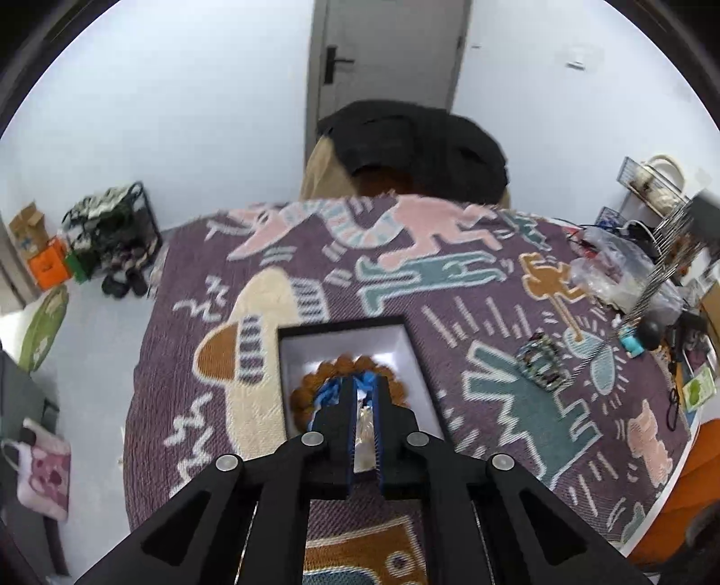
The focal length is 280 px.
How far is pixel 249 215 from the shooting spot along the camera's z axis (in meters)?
0.373

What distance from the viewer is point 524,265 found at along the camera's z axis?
0.398 m

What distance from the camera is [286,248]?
35.7 centimetres

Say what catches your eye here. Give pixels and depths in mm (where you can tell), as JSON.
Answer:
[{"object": "open black box", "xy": [407, 347], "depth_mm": 223}, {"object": "dark patterned bracelet", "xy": [542, 362]}, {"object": "black garment", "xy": [419, 144], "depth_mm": 549}, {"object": "purple cloth", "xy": [450, 279], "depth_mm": 349}, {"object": "blue tassel", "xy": [331, 394], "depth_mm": 201}, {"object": "brown bead bracelet", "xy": [347, 362]}]

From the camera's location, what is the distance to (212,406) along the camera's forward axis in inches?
8.18

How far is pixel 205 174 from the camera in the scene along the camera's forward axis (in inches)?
50.58

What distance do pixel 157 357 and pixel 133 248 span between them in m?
1.602

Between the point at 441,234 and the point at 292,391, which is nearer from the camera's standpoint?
the point at 292,391

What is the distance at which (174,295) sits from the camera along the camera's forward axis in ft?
0.907

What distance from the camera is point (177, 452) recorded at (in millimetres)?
171

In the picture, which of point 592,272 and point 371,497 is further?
point 592,272

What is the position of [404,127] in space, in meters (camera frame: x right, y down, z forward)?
(0.096, -0.419, 0.518)

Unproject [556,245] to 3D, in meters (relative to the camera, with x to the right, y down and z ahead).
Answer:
(0.409, -0.142, 0.468)

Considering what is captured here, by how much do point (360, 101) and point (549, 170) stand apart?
85.7 cm

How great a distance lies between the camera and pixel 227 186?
139.6cm

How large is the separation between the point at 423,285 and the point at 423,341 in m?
0.084

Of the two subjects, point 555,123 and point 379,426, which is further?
point 555,123

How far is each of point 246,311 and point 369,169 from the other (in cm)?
42.1
